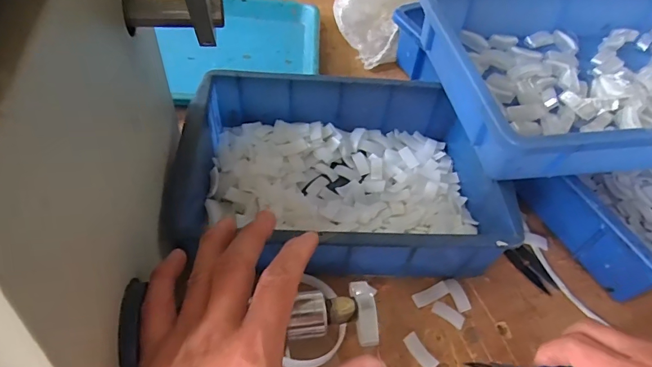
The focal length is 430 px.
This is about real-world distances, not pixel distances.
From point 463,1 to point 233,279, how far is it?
417mm

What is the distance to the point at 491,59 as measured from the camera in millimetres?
484

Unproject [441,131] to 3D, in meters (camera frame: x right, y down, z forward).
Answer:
(0.137, -0.062, 0.506)

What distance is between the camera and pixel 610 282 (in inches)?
16.13

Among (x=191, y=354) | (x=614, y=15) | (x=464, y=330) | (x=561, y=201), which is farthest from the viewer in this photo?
(x=614, y=15)

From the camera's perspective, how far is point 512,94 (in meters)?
0.443

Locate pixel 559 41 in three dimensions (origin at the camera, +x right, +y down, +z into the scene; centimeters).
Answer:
(28.9, -17.5, 52.9)

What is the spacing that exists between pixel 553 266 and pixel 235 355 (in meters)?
0.362

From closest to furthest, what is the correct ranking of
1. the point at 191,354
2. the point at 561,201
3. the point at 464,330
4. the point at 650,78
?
the point at 191,354 → the point at 464,330 → the point at 561,201 → the point at 650,78

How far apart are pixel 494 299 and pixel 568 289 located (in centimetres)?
8.2

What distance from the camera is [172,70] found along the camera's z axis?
55.9 centimetres

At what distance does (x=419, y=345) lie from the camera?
36.5 centimetres

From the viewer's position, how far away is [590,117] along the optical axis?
1.408 feet

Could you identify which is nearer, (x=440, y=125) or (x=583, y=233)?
(x=583, y=233)

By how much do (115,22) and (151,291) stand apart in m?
0.158

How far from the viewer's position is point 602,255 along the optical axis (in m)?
0.403

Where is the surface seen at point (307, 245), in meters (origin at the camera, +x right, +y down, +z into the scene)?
(-0.011, 0.036, 0.247)

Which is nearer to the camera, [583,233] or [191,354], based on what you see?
[191,354]

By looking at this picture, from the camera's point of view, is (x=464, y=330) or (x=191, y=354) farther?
(x=464, y=330)

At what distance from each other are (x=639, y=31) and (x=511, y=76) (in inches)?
9.36

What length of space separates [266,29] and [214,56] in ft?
0.328

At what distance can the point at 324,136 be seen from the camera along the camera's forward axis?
483 mm

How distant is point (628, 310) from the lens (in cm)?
41.2
